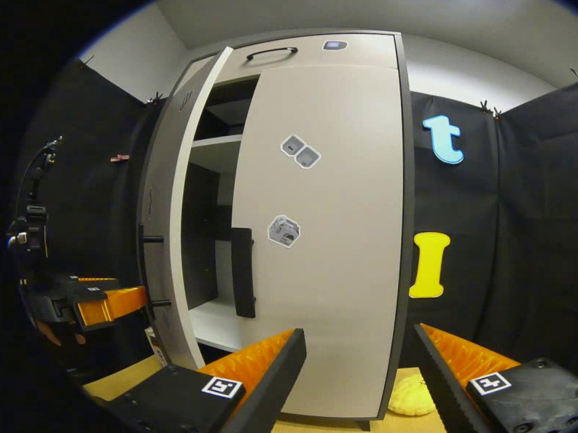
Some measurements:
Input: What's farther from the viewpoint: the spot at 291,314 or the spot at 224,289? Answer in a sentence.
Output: As for the spot at 291,314 and the spot at 224,289, the farther away is the spot at 224,289.
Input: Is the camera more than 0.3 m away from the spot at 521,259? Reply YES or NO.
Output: YES.
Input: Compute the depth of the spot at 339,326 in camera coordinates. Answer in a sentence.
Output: The spot at 339,326 has a depth from the camera of 0.291 m.
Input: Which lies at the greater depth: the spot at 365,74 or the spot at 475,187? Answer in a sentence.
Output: Measured from the camera, the farther of the spot at 365,74 and the spot at 475,187 is the spot at 475,187.
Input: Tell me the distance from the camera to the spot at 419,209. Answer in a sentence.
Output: Along the camera's viewing axis, the spot at 419,209 is 0.827 m out.
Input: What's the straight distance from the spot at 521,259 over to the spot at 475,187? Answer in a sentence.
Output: Going straight from the spot at 521,259 to the spot at 475,187 covers 0.423 m.
